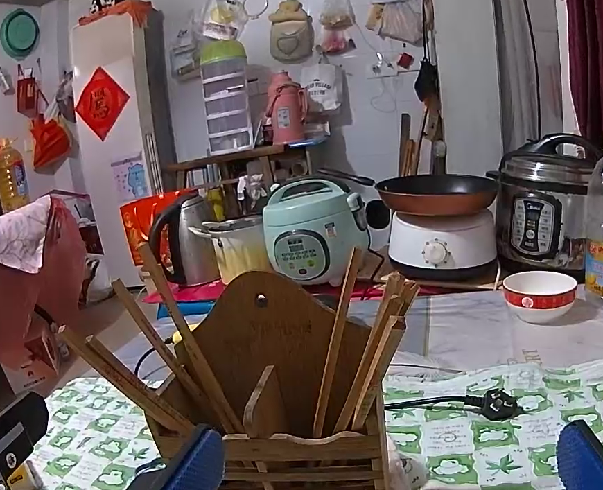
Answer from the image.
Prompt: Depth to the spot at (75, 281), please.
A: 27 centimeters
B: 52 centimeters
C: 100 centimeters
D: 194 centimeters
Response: D

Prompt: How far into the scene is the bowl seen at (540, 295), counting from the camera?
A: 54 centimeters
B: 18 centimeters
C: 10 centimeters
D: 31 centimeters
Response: A

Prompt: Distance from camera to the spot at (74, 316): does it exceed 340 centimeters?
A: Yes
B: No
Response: B

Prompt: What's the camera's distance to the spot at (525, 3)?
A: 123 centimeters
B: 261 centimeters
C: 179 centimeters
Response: C

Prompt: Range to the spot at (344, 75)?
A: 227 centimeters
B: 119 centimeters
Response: A

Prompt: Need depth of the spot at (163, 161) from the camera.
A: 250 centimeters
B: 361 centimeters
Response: A

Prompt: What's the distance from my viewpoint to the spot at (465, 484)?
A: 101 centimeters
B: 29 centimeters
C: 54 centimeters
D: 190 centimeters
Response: B

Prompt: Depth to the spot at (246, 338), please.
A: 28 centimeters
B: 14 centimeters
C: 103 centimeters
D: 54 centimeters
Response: A

